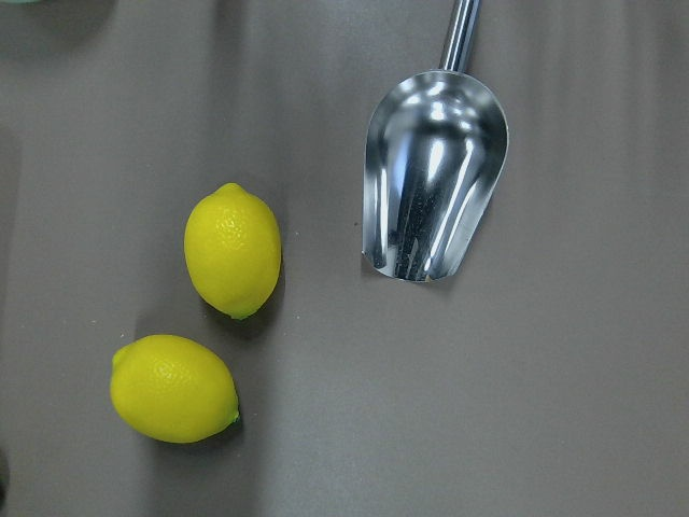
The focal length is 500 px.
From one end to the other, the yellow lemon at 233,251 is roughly 91mm.
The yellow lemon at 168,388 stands 59mm high.
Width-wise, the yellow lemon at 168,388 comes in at 80mm.
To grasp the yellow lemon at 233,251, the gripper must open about 63mm.
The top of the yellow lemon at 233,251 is 62mm above the table.
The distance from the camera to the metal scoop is 347mm.
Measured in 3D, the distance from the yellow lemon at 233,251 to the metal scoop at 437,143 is 158mm.
